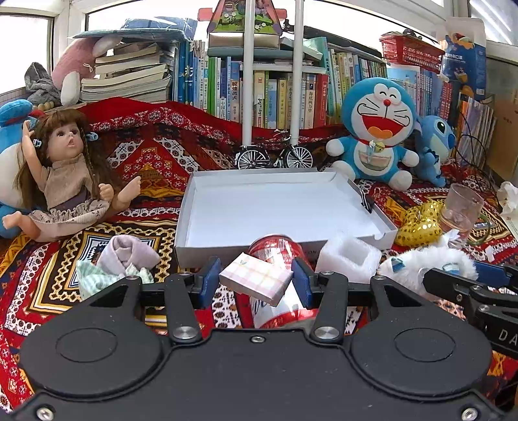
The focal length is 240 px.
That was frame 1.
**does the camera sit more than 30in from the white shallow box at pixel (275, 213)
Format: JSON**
{"value": false}

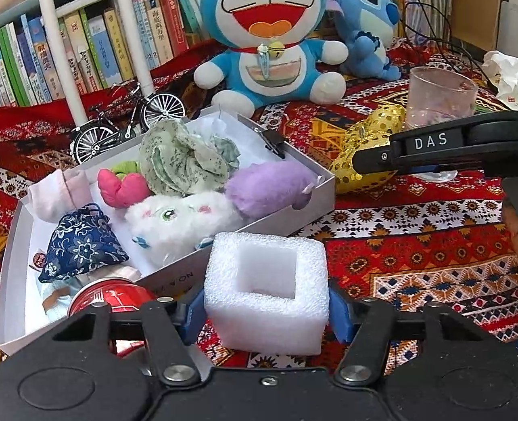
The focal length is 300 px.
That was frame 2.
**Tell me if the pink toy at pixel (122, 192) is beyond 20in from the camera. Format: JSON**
{"value": false}

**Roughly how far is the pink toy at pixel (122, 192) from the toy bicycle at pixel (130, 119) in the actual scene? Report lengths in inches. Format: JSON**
{"value_in": 7.6}

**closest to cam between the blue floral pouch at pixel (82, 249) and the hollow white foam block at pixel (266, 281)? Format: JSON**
{"value": "hollow white foam block"}

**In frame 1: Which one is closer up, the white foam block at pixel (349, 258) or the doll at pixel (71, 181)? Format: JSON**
{"value": "white foam block"}

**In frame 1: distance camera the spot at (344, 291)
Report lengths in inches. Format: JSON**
{"value_in": 3.3}

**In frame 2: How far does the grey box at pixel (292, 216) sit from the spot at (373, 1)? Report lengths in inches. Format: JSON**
{"value_in": 17.7}

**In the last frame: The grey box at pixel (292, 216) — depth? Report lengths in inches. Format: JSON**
{"value_in": 8.8}

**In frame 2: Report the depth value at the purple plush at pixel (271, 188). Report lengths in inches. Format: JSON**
{"value_in": 8.5}

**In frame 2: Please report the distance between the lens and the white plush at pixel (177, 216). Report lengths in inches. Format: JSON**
{"value_in": 8.0}

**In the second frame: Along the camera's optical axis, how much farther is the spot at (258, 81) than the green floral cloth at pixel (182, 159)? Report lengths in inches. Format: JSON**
{"value_in": 5.6}

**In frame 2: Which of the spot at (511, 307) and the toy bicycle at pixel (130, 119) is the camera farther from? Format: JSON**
{"value": "toy bicycle at pixel (130, 119)"}

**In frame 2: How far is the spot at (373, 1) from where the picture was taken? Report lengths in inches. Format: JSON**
{"value_in": 16.0}

